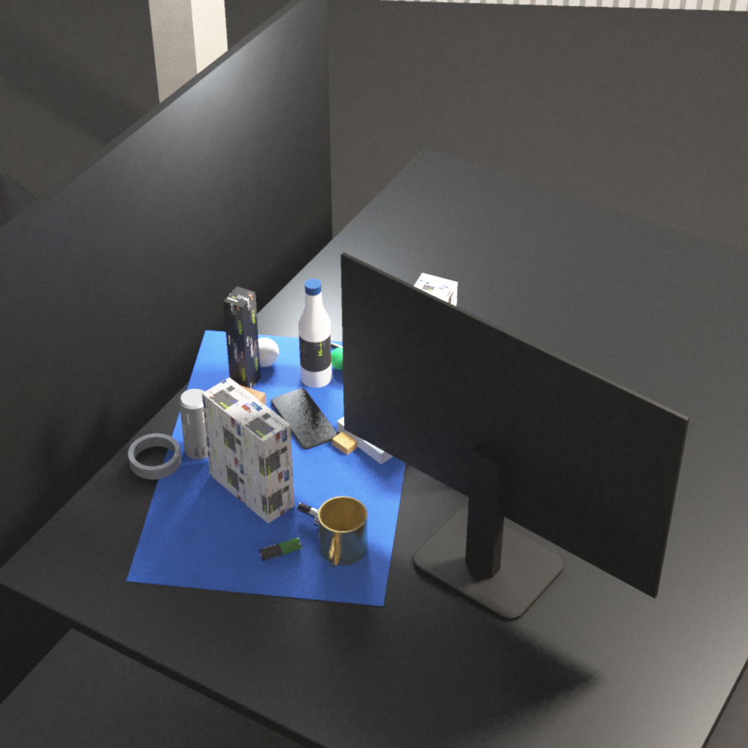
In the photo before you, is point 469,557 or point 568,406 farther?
point 469,557

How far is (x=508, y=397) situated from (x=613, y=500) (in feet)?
0.73

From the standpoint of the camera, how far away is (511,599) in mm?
2631

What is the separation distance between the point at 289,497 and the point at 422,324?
0.48 metres

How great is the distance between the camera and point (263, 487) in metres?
2.71

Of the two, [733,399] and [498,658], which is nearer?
[498,658]

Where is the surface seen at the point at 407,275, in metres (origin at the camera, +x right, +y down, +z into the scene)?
(0.069, -0.205, 3.291)

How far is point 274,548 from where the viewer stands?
2.70 meters

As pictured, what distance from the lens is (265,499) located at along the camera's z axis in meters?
2.73

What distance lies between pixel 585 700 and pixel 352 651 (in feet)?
1.25

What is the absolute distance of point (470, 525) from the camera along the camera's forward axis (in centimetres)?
262.2

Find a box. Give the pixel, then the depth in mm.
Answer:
[242,337], 2928 mm

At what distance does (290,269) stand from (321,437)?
1017 millimetres

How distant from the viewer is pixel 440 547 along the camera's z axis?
2718 millimetres

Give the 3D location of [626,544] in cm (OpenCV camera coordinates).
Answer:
(38.9, 26.2, 243.7)

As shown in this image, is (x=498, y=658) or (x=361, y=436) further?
(x=361, y=436)

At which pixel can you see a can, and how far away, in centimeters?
(193, 424), 282.4 centimeters

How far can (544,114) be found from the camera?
16.671 feet

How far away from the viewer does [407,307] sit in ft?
8.07
